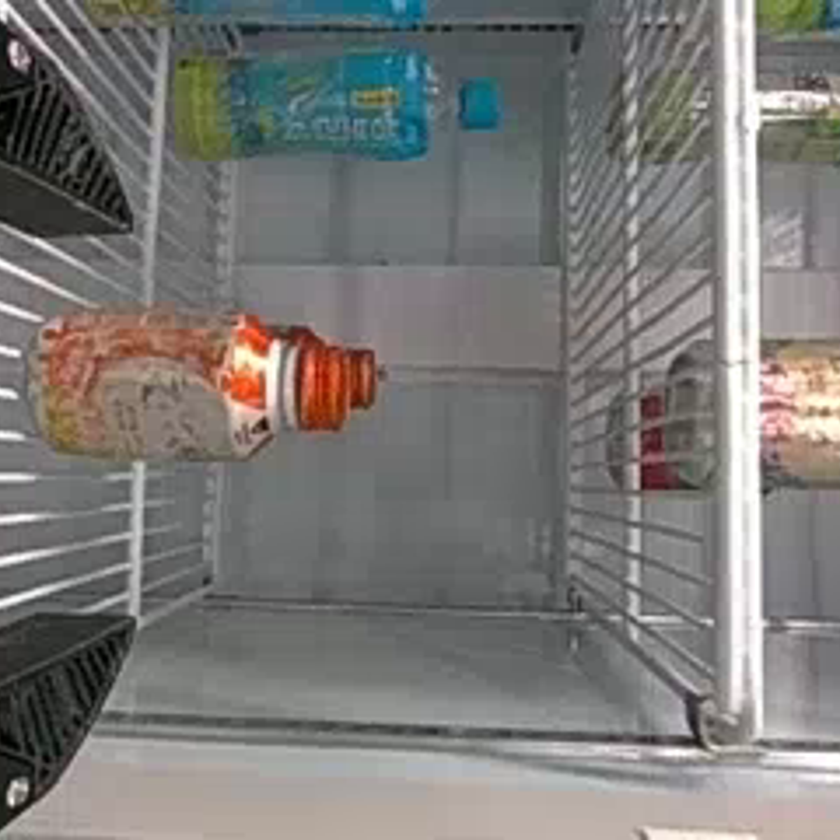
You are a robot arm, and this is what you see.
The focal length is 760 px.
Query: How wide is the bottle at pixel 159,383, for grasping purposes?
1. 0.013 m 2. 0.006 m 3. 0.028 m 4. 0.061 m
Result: 4
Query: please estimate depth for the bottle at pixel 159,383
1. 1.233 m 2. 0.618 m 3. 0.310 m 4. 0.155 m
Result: 3
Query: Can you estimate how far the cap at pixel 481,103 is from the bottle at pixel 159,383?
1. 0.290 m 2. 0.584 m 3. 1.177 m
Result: 1
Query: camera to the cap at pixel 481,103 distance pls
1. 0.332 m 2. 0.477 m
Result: 2
